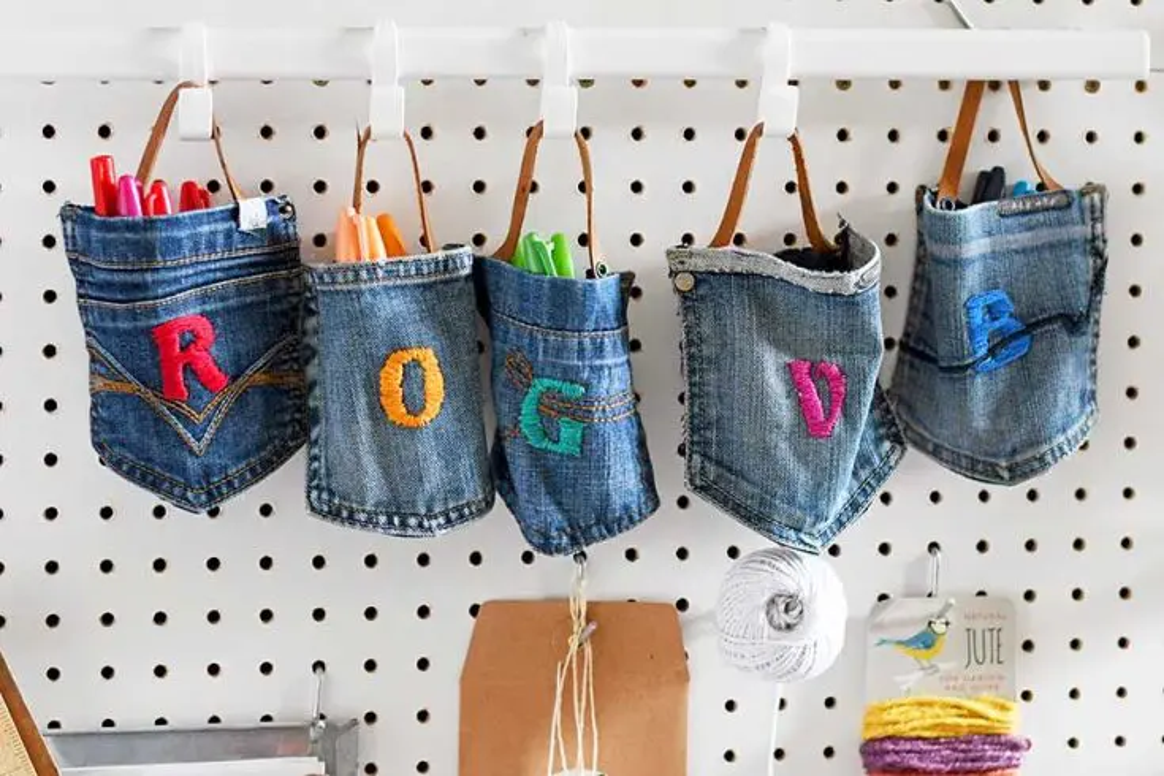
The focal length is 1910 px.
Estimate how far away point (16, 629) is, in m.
1.017
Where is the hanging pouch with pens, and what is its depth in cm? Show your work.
Pixel: (564, 390)
Edge pixels: (532, 130), (583, 548)
Apparent size = √((583 − 532)² + (548 − 130)²) = 421 px
Physical size ≈ 21.0 cm
Distance = focal length × physical size / apparent size = 1910 × 21.0 / 421 = 95.3 cm
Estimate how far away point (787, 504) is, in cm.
96.3
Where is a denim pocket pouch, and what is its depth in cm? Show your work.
Pixel: (784, 385)
Edge pixels: (768, 255), (806, 550)
Apparent size = √((806 − 768)² + (550 − 255)²) = 297 px
Physical size ≈ 15.0 cm
Distance = focal length × physical size / apparent size = 1910 × 15.0 / 297 = 96.5 cm
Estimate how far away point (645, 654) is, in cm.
103.0
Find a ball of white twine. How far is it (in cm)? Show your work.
Pixel: (781, 615)
Edge pixels: (738, 561), (825, 669)
Apparent size = √((825 − 738)² + (669 − 561)²) = 139 px
Physical size ≈ 7.1 cm
Distance = focal length × physical size / apparent size = 1910 × 7.1 / 139 = 97.6 cm
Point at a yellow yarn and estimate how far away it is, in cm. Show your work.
Pixel: (939, 718)
Edge pixels: (865, 721), (1017, 715)
Apparent size = √((1017 − 865)² + (721 − 715)²) = 152 px
Physical size ≈ 8.2 cm
Distance = focal length × physical size / apparent size = 1910 × 8.2 / 152 = 103.0 cm
